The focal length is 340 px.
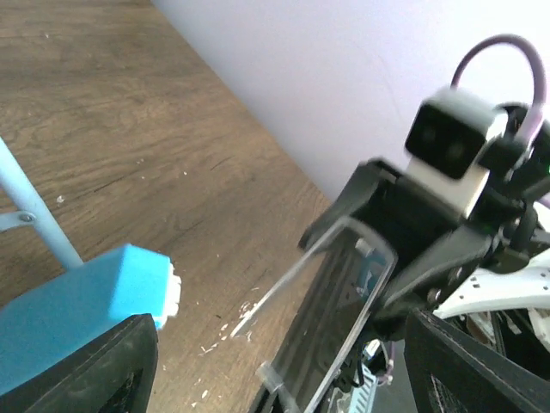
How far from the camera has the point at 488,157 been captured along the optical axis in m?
0.19

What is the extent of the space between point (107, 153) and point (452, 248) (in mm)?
410

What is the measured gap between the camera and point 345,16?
2.089 ft

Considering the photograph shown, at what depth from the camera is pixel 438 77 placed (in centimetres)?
61.5

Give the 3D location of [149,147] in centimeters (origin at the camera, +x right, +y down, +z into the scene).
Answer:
(-18.6, -8.9, 48.3)

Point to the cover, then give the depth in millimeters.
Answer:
(331, 318), 179 millimeters

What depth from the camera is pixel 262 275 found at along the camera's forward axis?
496 millimetres

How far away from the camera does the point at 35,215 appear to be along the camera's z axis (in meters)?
0.20

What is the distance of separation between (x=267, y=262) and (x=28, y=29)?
1.526 ft

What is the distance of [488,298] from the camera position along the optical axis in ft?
1.42

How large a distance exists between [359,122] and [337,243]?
1.864ft

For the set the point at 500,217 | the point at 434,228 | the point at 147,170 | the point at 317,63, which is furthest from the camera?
the point at 317,63

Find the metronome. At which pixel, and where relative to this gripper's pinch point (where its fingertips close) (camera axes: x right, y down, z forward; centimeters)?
[77,301], offset (-9.8, 1.0, 6.7)

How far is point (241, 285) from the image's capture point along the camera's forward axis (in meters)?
0.46

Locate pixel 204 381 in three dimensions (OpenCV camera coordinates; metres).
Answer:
(-0.078, 0.183, 0.356)

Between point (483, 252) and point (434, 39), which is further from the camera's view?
point (434, 39)

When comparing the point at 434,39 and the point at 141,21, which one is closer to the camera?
the point at 434,39

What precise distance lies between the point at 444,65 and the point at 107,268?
0.65m

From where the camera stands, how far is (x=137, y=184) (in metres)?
0.43
